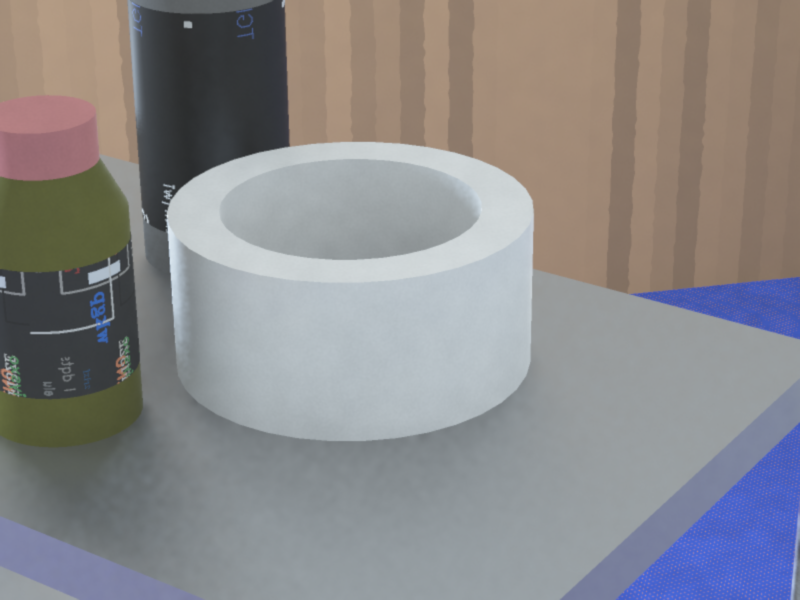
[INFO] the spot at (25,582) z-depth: 84 cm
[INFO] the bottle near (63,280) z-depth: 52 cm
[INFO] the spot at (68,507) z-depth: 51 cm
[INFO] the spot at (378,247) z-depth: 61 cm
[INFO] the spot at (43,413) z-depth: 54 cm
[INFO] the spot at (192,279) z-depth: 55 cm
